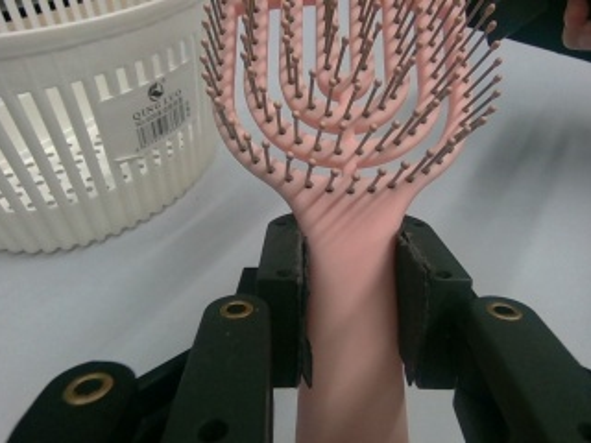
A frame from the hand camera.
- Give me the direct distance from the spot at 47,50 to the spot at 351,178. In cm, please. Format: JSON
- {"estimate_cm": 11.1}
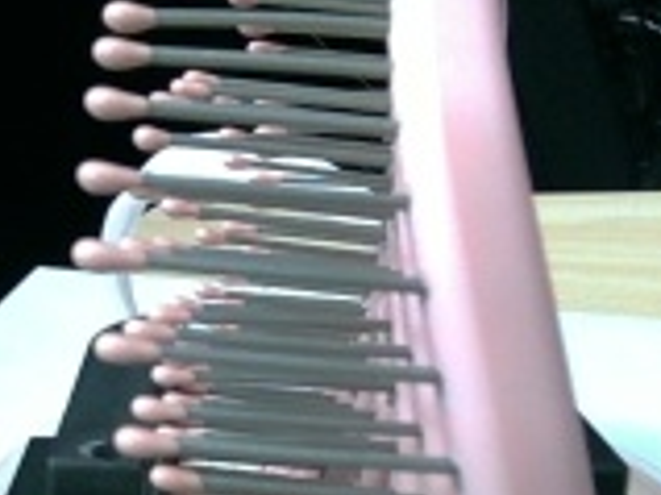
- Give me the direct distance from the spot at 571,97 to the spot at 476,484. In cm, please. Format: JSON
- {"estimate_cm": 126.8}
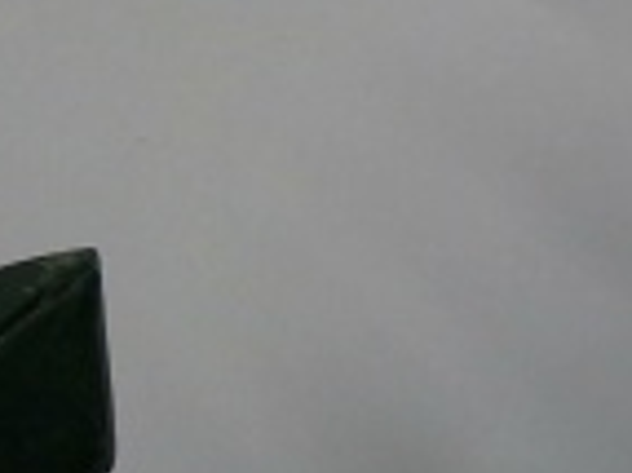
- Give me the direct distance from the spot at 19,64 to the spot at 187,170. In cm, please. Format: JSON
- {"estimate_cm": 6.5}
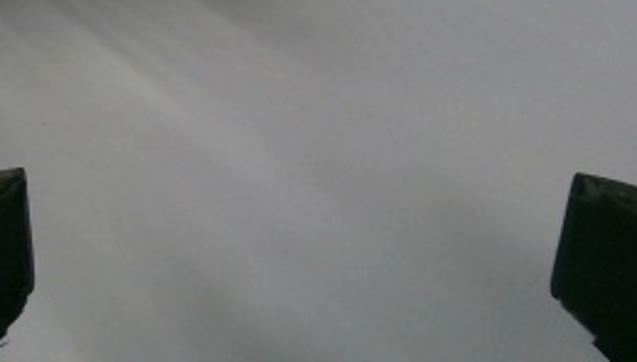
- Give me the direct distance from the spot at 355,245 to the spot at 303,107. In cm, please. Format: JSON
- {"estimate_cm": 5.9}
